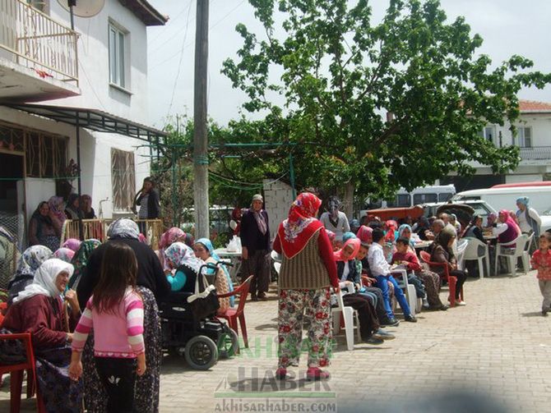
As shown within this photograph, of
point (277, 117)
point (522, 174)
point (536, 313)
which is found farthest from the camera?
point (522, 174)

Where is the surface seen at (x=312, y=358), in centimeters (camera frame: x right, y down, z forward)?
(37, 152, 702)

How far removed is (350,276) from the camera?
9258 millimetres

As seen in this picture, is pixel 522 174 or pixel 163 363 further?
pixel 522 174

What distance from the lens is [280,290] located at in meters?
7.25

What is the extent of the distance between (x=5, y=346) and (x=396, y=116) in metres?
14.1

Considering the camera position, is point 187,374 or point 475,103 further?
point 475,103

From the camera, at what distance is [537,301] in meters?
12.3

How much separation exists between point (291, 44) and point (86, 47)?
621 centimetres

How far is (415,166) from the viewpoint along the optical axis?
1828cm

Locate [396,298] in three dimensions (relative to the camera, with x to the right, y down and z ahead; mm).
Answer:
(1822, 1383, 10523)

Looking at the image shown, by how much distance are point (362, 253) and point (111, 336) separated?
5759 millimetres

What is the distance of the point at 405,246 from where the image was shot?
11414 mm

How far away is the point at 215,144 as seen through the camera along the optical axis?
1844 cm

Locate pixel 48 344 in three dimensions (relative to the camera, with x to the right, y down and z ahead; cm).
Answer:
(-182, 111, 562)

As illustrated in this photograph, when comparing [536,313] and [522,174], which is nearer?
[536,313]

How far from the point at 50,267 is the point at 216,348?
2348 millimetres

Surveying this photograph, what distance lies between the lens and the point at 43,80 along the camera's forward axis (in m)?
10.9

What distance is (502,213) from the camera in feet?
54.3

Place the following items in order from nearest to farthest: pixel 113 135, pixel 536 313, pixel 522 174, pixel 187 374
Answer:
pixel 187 374 → pixel 536 313 → pixel 113 135 → pixel 522 174

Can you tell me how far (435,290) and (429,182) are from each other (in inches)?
294

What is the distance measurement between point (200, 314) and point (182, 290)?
360mm

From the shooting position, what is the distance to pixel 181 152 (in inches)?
627
